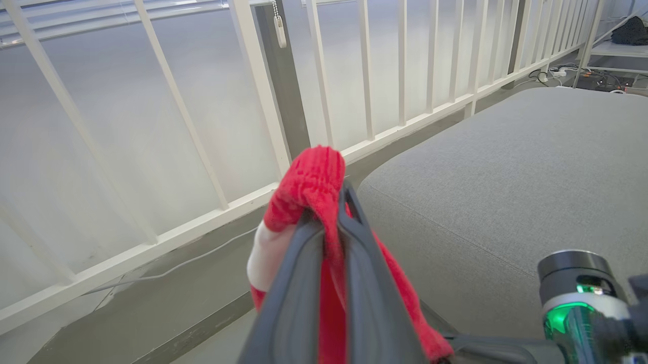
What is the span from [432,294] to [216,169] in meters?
0.777

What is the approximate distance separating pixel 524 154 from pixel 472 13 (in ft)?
3.183

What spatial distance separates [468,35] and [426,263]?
1210 millimetres

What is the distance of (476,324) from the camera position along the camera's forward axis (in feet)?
1.423

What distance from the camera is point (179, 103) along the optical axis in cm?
55.4

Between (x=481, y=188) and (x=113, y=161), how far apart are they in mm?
962

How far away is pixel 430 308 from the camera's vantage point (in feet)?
1.805

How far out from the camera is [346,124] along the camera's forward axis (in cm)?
118.2

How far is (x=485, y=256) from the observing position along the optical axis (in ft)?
1.315

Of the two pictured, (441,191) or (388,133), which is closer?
(441,191)

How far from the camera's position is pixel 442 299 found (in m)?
0.485

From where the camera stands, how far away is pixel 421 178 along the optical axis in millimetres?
560

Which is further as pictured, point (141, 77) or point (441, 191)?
point (141, 77)

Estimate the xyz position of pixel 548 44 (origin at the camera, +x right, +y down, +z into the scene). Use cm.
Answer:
(156.6, -89.2, 162.1)

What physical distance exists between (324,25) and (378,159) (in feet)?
2.046

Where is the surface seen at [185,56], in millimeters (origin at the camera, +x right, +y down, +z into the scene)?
(-409, -349, 725)

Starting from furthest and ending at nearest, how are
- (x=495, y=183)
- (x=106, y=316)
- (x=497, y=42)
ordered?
(x=497, y=42)
(x=106, y=316)
(x=495, y=183)

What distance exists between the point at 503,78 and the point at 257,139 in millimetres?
1455

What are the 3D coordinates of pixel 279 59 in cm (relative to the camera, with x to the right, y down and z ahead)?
(-14.7, -39.0, 83.8)

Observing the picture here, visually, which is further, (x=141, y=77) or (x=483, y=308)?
(x=141, y=77)

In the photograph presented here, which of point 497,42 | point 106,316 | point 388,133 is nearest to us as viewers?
point 106,316

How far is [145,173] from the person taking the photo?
77.1 cm

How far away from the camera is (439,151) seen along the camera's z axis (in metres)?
0.630
